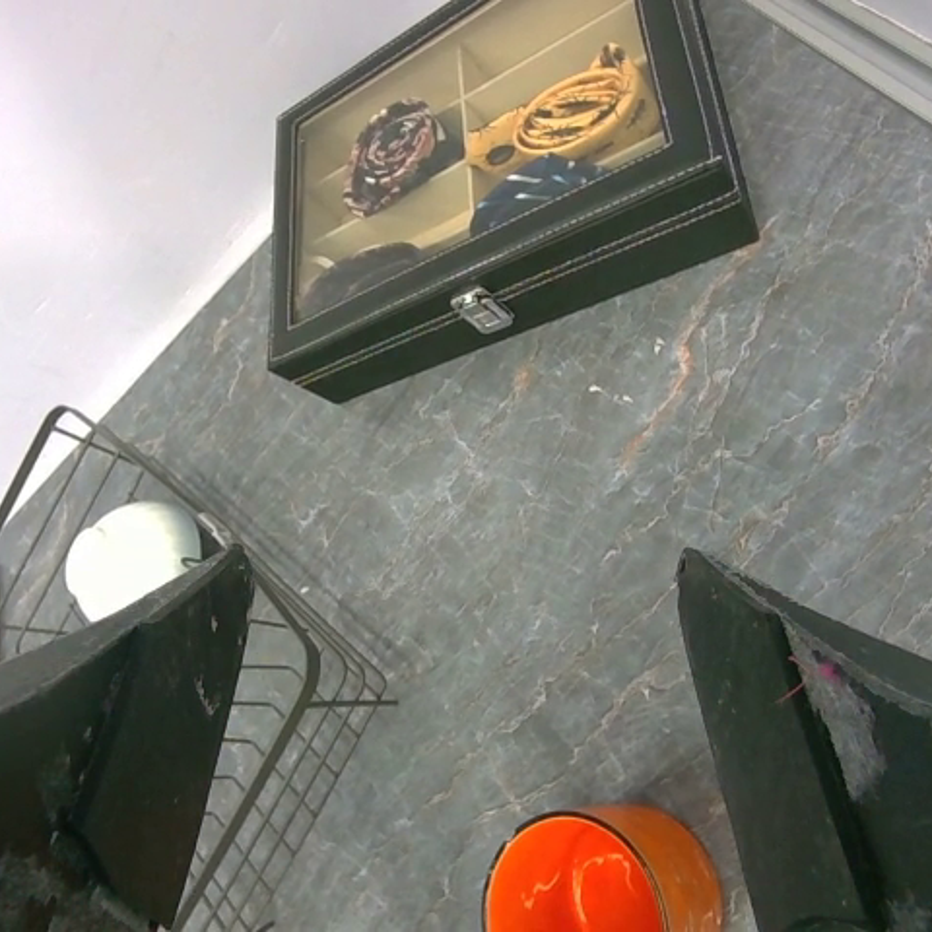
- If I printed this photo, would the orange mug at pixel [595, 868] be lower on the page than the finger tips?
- yes
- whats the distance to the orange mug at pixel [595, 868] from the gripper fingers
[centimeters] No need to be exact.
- 28 centimeters
